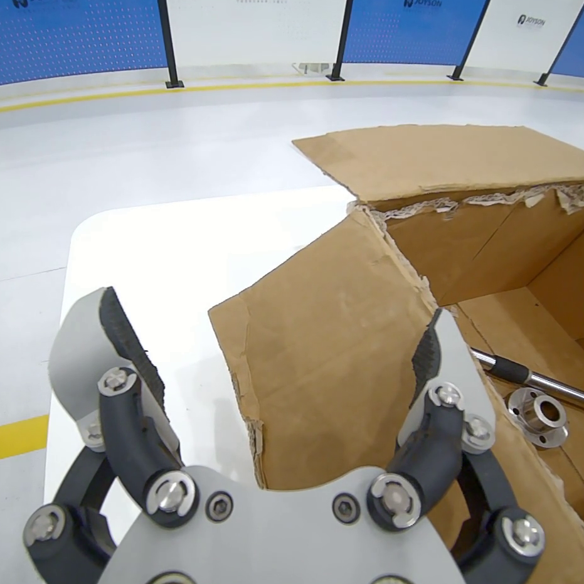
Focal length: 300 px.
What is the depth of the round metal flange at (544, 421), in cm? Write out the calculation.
True size ≈ 5.7 cm
Edge pixels: (521, 388), (561, 445)
Size in pixels = √((561 - 521)² + (445 - 388)²) = 70 px
Distance = focal length · true size / size in pixels = 300 · 5.7 / 70 = 24.4 cm
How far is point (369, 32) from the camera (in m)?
2.418
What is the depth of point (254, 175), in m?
1.594
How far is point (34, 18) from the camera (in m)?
1.657
